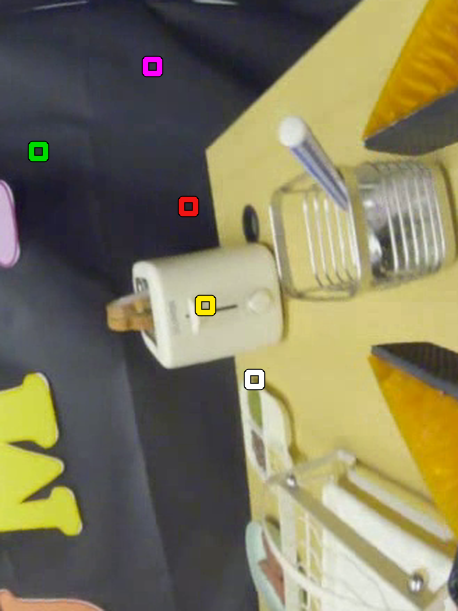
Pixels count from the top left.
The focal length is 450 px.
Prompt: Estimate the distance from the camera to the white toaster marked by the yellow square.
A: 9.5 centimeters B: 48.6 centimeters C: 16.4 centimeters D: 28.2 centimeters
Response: B

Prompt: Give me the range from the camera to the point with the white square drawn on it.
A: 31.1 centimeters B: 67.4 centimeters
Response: B

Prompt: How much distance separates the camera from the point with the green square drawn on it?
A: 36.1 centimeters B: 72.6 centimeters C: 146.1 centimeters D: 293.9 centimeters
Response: B

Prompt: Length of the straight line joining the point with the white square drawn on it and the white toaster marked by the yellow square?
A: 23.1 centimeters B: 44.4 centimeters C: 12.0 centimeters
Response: A

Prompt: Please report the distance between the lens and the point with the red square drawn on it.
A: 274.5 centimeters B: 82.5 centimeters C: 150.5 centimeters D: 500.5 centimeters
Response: B

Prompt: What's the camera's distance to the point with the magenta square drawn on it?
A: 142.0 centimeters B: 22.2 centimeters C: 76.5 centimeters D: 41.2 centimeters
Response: C

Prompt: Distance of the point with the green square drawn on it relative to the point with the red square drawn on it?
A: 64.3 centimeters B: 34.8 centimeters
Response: B

